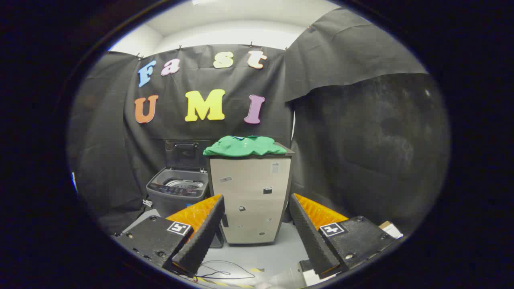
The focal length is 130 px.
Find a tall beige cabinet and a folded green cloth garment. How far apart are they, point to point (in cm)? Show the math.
Tall beige cabinet: at (251, 200), depth ≈ 62.3 cm
Folded green cloth garment: at (244, 146), depth ≈ 60.1 cm
Offset in the image plane ≈ 31.7 cm
Depth offset = 62.3 − 60.1 = 2.2 cm
Total distance = √(offset in the image plane² + depth offset²) = √(31.7² + 2.2²) = 31.8 cm
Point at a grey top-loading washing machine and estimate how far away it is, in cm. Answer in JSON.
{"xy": [178, 192], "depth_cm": 54.3}
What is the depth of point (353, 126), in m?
0.519
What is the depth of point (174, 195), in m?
0.513
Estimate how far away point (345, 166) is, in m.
0.607
